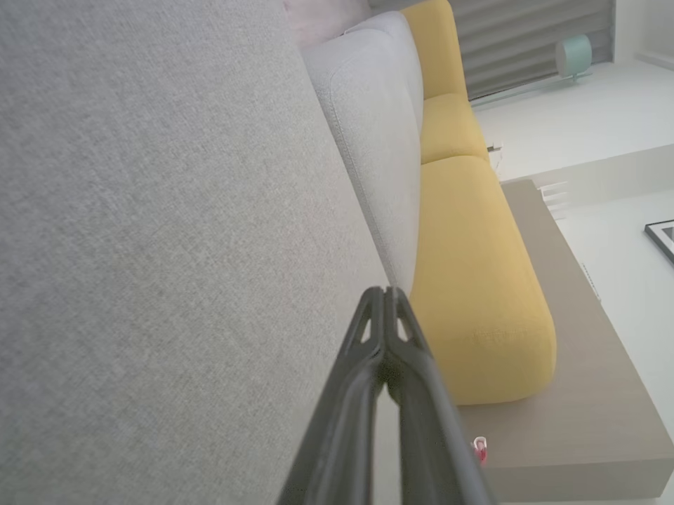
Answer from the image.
farther of the surface at 492,135 and the surface at 245,81 - the surface at 492,135
distance from the surface at 287,109 to the surface at 517,339 - 712 millimetres
depth to the surface at 658,76 - 2323 millimetres
the surface at 517,339/the surface at 287,109 closer to camera - the surface at 287,109
the surface at 364,196 distance from viewpoint - 665 millimetres
lens-to-surface at 314,369 distance - 265 millimetres
